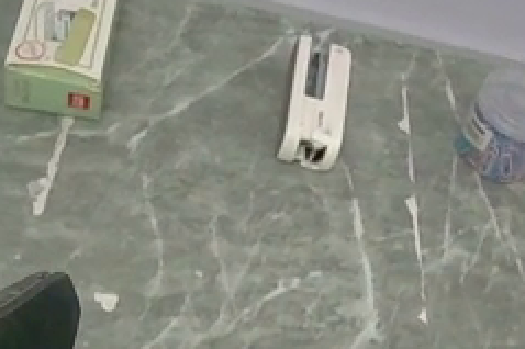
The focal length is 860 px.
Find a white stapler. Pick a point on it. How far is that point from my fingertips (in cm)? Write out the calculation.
Where the fingertips would meet: at (352, 301), depth: about 14.9 cm
White stapler: at (319, 71), depth: about 57.6 cm
Forward = object depth - fingertip depth = 57.6 - 14.9 = 42.7 cm
Right of the fingertips: about -1.8 cm
Down from the fingertips: about -10.0 cm
Straight-line distance = sqrt(forward^2 + right^2 + down^2) = sqrt(42.7^2 + (-1.8)^2 + (-10.0)^2) = 43.9 cm
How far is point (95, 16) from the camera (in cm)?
53.0
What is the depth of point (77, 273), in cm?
45.5
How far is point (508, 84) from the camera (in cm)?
58.6
